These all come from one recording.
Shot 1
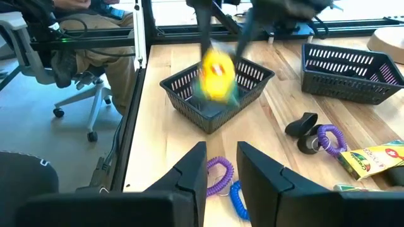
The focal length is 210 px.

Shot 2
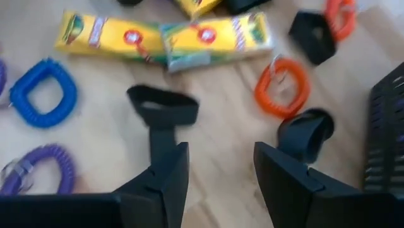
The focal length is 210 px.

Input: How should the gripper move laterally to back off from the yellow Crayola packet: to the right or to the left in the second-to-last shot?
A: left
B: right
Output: A: left
